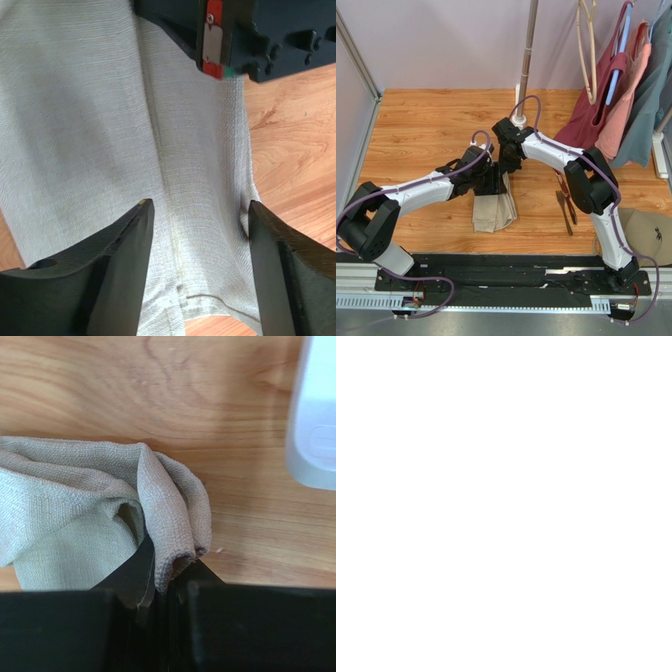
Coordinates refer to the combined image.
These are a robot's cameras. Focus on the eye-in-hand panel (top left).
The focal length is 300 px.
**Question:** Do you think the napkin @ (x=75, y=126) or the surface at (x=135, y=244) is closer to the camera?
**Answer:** the surface at (x=135, y=244)

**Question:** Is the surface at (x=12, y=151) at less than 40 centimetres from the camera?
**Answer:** yep

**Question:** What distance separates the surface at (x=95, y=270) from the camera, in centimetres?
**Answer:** 7.1 centimetres

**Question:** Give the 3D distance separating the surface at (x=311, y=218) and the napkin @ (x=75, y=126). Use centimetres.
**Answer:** 20.9 centimetres

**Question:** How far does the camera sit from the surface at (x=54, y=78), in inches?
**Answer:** 6.1 inches

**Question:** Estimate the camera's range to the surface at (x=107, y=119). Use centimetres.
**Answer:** 17.0 centimetres

